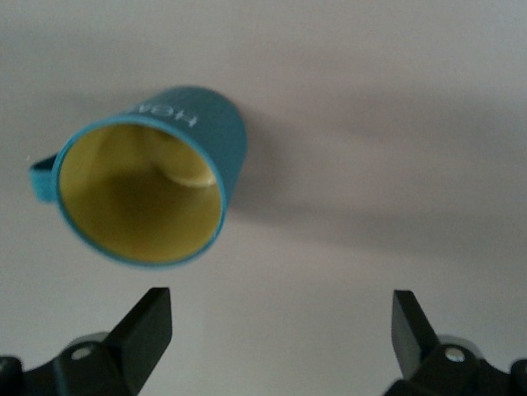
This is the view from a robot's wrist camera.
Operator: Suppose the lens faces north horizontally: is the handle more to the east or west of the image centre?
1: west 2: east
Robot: 1: west
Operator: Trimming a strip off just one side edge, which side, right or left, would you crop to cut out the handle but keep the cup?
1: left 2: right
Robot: 1: left
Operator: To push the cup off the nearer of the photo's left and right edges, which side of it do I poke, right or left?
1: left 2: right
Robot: 2: right
